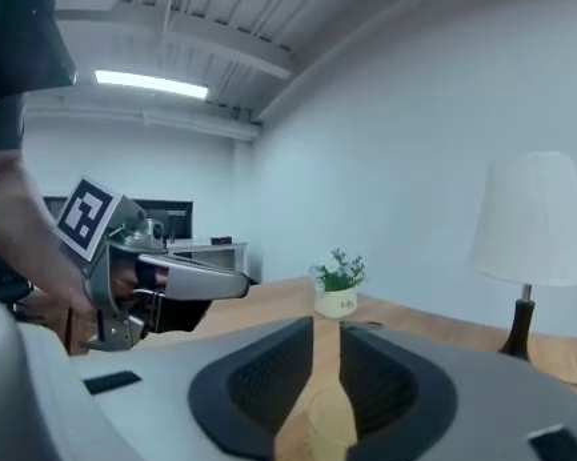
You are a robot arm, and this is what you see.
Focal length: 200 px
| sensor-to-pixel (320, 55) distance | 46.0 in. |
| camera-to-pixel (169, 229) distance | 108.0 in. |
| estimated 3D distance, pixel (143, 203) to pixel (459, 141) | 122.3 in. |
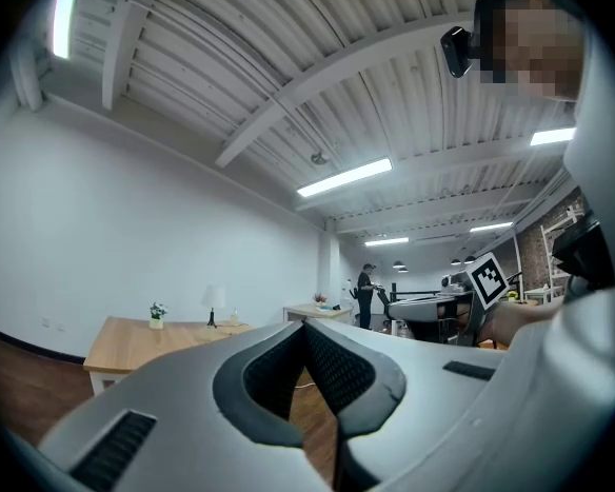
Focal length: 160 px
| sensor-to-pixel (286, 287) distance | 91.8 in. |
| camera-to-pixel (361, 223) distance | 120.7 in. |
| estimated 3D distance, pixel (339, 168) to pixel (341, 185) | 9.7 in. |
